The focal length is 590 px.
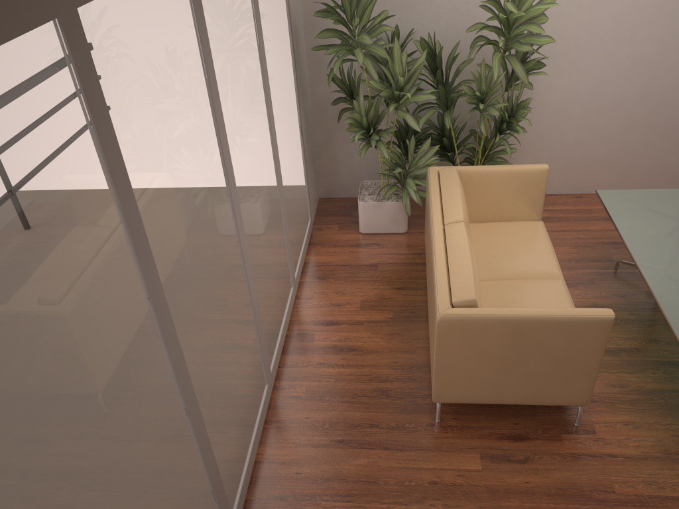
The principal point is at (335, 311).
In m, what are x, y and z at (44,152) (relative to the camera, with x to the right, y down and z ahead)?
(-0.68, -0.37, 1.36)

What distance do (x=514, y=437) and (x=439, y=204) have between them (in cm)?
155

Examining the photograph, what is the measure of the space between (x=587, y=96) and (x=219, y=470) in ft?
14.2

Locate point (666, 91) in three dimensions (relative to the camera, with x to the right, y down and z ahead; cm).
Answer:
(274, -183, 485)

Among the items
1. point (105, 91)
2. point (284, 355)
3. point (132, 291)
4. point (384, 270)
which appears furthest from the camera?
point (384, 270)

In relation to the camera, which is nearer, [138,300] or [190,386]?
[138,300]

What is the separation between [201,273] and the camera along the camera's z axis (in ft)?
7.91

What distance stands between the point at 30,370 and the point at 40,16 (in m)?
0.80

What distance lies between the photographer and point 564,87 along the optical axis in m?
4.91

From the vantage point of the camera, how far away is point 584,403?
322 centimetres

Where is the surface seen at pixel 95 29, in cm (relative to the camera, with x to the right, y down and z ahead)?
(-65, -76, 158)

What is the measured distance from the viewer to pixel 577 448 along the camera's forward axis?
126 inches

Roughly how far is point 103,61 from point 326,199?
417 cm

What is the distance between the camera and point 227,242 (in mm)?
2759

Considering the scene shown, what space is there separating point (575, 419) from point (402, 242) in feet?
7.23

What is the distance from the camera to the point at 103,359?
163cm

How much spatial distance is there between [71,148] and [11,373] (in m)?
0.58

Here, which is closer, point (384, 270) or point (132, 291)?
point (132, 291)

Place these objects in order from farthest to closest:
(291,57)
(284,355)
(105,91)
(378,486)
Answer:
(291,57), (284,355), (378,486), (105,91)

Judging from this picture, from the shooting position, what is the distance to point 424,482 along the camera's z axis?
3.10 metres

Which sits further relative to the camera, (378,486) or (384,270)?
(384,270)

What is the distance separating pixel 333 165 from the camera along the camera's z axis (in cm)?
554

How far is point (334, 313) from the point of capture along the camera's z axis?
14.1 ft
